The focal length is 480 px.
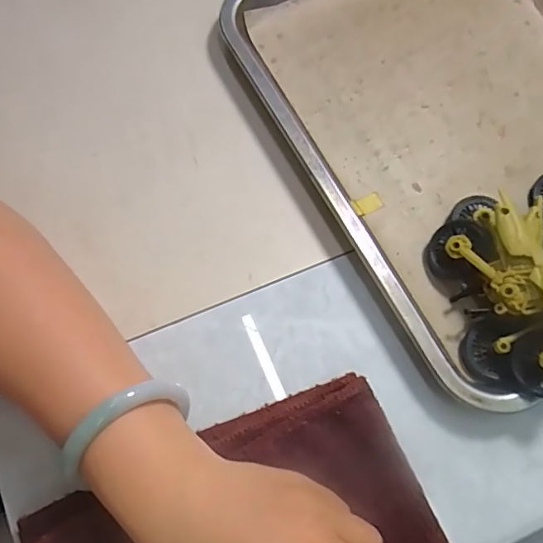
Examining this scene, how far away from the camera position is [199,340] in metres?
0.30

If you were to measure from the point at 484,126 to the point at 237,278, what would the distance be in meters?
0.21

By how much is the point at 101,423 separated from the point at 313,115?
254 millimetres

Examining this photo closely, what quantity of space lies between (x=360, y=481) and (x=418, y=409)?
0.195ft

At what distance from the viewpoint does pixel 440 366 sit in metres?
0.28

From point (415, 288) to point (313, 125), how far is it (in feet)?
0.45

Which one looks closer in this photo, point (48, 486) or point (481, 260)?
point (48, 486)

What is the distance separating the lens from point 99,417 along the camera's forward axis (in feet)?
0.69

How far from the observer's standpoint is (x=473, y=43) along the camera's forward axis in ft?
1.26

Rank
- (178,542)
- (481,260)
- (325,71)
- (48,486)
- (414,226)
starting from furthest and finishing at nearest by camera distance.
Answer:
(325,71) → (414,226) → (481,260) → (48,486) → (178,542)

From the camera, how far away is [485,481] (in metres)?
0.28

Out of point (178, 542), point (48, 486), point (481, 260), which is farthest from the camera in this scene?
point (481, 260)

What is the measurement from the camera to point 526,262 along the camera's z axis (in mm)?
279

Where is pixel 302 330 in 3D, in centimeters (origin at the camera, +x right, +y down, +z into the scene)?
(1.9, 3.8, 30.2)

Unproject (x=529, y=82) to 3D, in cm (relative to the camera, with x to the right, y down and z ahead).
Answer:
(19.5, -14.2, 37.6)

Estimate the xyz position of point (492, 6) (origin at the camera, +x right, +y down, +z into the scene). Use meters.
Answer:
(0.177, -0.210, 0.400)

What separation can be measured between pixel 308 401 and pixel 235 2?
11.36 inches

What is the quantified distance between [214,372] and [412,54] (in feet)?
0.91

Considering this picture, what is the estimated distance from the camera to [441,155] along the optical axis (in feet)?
1.12

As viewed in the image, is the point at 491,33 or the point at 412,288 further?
the point at 491,33

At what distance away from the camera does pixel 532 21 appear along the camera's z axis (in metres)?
0.40

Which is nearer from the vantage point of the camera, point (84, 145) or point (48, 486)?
point (48, 486)

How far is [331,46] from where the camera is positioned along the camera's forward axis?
0.38m
